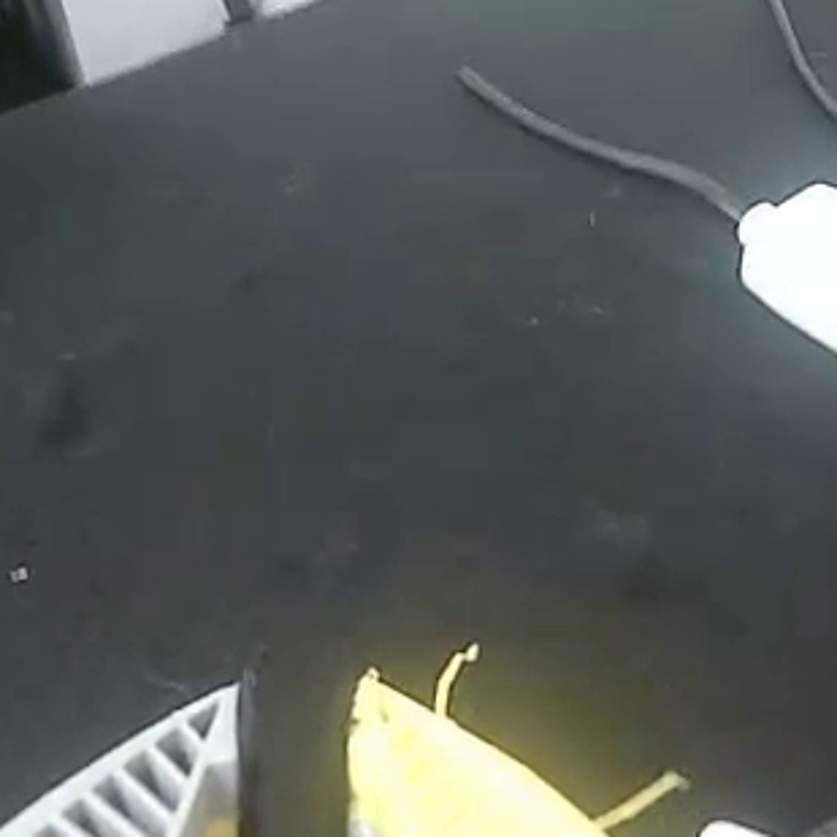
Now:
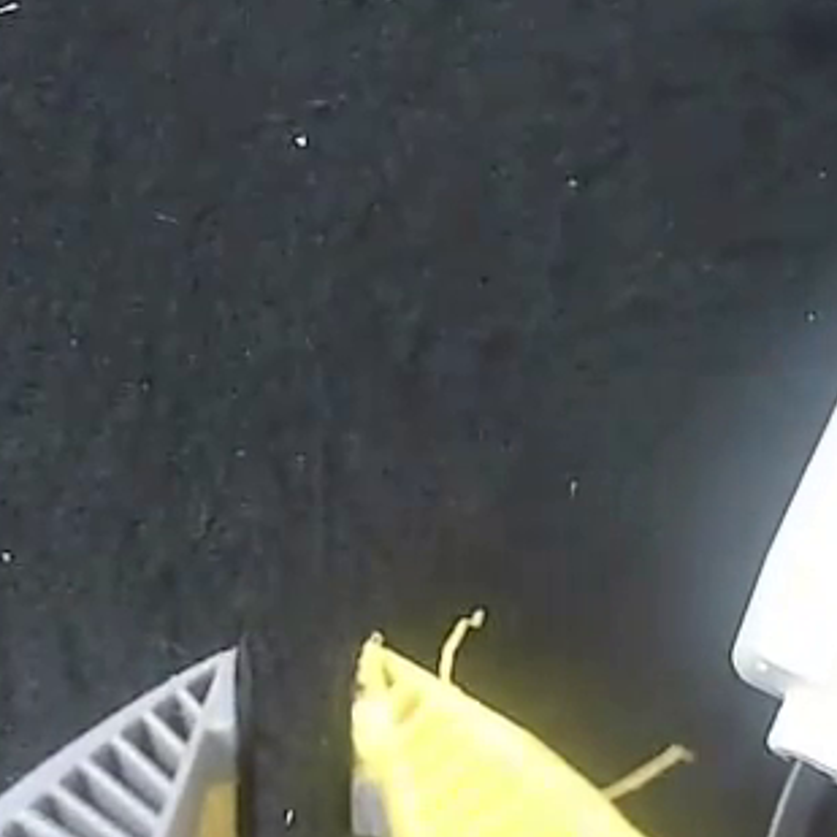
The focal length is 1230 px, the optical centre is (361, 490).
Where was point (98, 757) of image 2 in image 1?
on the gripper
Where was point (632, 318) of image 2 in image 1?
hidden
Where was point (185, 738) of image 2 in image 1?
on the gripper
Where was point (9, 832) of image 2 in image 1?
on the gripper
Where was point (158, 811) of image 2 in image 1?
on the gripper
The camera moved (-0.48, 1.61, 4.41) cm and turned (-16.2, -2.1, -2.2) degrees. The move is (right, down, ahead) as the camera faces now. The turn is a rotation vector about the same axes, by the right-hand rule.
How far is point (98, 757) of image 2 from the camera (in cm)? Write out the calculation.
In image 1: it moves with the camera, so can't triangulate
Estimated depth ≈ 11.2 cm
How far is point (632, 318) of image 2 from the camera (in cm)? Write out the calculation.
In image 1: hidden, so can't triangulate
Estimated depth ≈ 19.1 cm
